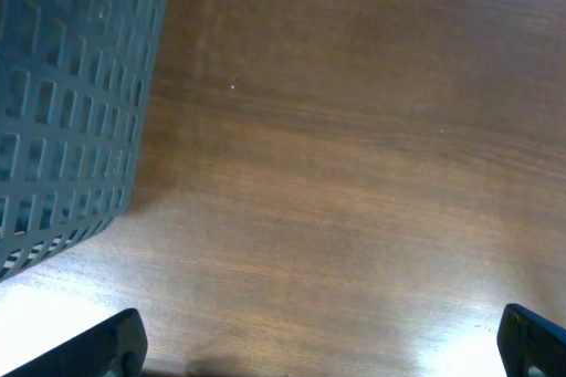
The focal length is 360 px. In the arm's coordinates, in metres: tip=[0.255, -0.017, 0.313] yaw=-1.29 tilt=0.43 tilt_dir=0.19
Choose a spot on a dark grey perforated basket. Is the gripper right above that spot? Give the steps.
Dark grey perforated basket: at (62, 51)
Going straight down, the gripper lands at: (312, 221)
Gap right in the picture ≈ -0.162 m
Gap up in the picture ≈ 0.124 m
Picture right, in the arm's axes = (cos(yaw), sin(yaw)) = (cos(-1.29), sin(-1.29)) = (0.277, -0.961)
Picture up, in the arm's axes = (-sin(yaw), cos(yaw)) = (0.961, 0.277)
Move = gap right × picture right + gap up × picture up = -0.162 × (0.277, -0.961) + 0.124 × (0.961, 0.277) = (0.074, 0.190) m
Target = tip + move = (0.255, -0.017) + (0.074, 0.190) = (0.329, 0.173) m
Distance to move = √(0.074² + 0.190²) = 0.204 m
Lined up (within 0.02 m)? 0.204 ≥ 0.02, so no
